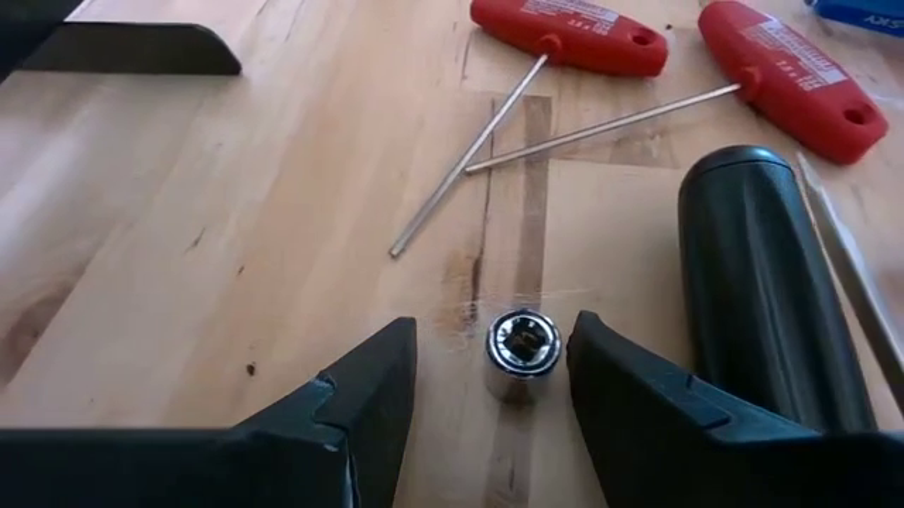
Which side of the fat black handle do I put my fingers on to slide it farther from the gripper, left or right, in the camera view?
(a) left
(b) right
a
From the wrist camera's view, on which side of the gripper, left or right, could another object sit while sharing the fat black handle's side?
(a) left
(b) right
b
